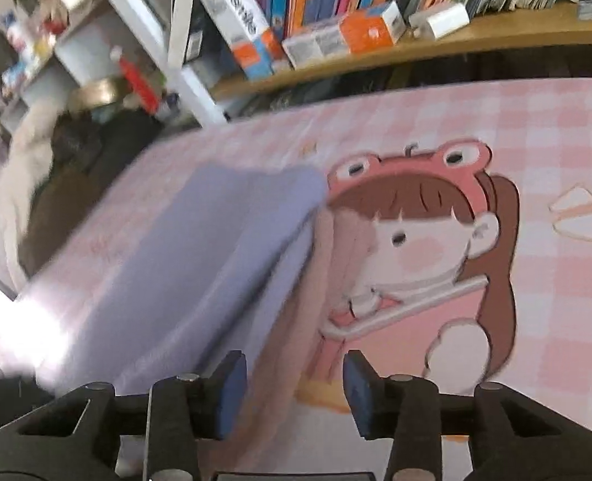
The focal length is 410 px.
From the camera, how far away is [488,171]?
26.7cm

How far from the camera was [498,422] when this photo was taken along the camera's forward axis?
0.223ft

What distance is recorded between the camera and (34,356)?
40.7cm

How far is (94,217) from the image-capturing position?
2.032 feet

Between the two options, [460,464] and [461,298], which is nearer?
[460,464]

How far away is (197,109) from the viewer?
612 millimetres

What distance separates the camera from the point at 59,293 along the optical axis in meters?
0.487

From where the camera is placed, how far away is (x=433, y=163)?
30.1 cm

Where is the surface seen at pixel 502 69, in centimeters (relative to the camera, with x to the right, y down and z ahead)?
(28.5, -24.0, 48.6)

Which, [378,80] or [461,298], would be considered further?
[378,80]

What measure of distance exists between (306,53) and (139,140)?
409mm

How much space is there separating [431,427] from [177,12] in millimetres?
559

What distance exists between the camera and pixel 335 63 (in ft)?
1.496

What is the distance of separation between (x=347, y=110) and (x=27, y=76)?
39.46 inches

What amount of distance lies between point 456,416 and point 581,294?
14.2 centimetres

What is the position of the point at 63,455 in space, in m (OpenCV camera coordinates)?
(-0.039, 0.035, 0.054)

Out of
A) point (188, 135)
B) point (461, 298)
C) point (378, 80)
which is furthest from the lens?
point (188, 135)

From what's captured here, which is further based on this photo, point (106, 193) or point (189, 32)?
point (106, 193)

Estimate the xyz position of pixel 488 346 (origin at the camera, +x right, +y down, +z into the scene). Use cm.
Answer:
(9.5, 5.1, 18.3)

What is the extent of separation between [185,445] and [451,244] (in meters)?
0.213

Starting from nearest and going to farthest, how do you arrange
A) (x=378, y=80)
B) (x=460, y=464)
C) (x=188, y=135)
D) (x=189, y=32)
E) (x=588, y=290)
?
(x=460, y=464)
(x=588, y=290)
(x=189, y=32)
(x=378, y=80)
(x=188, y=135)

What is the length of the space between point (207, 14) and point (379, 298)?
48.0cm

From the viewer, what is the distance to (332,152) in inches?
15.16
